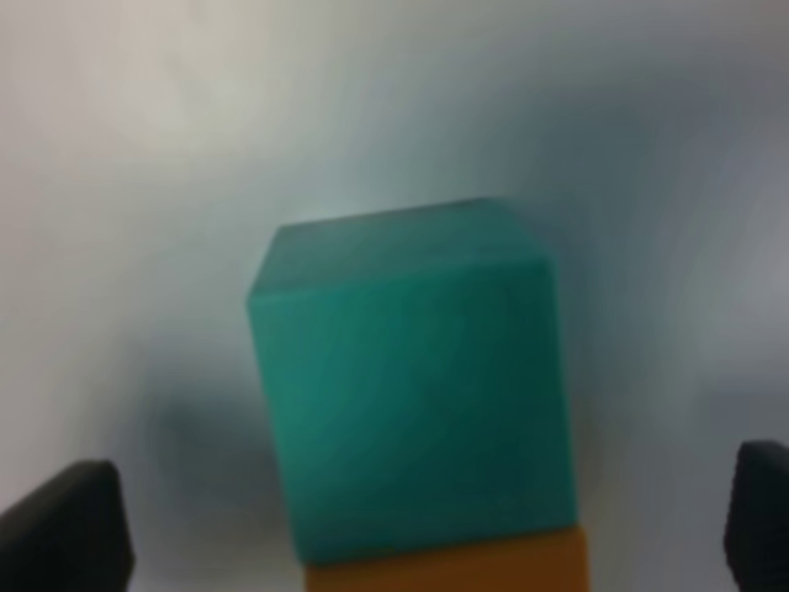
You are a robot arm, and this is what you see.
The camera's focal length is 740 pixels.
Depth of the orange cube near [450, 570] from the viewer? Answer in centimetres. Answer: 11.1 cm
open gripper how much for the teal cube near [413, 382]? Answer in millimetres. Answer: 41 mm
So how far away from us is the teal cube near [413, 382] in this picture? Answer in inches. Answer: 4.1 in
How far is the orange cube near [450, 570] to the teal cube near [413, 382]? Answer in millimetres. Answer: 29 mm
